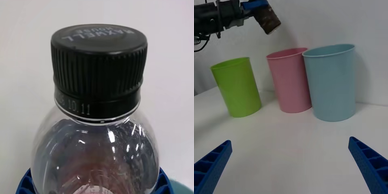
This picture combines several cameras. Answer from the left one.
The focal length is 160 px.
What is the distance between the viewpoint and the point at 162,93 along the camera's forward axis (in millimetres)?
304

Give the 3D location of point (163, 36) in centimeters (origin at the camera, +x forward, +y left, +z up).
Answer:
(26.4, -10.9, 9.9)

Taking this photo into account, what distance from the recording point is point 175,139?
14.87 inches

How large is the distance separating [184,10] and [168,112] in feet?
0.610

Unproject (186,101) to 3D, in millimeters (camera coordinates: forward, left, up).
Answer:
(351, -198, -10)

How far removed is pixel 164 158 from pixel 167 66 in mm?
225

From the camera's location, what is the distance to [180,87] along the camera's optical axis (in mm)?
325

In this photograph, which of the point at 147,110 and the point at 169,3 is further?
the point at 147,110

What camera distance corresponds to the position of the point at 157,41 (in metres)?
0.262

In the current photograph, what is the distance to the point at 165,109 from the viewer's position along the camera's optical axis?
0.322 m

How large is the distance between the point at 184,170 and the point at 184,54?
29.0cm

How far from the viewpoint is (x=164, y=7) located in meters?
0.251

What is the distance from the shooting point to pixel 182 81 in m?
0.323

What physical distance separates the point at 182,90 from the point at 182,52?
79mm

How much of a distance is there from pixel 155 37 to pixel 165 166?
30.7cm

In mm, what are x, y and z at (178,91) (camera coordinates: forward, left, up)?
(325, -167, 12)

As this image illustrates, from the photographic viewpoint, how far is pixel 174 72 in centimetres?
30.2

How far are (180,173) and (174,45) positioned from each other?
0.317m

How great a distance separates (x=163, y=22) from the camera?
257 mm
